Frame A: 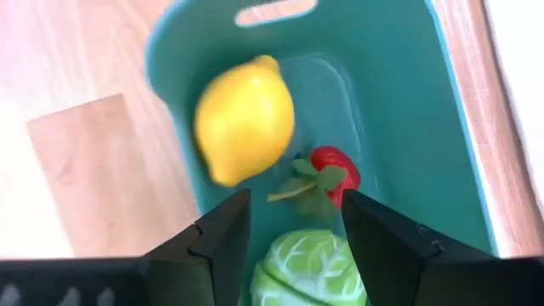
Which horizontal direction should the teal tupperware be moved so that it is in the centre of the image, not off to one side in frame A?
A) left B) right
A) left

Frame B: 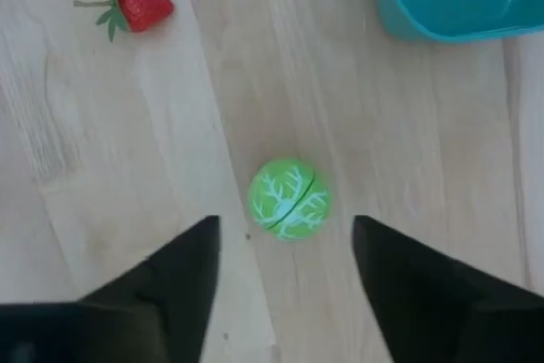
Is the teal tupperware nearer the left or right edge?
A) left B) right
B) right

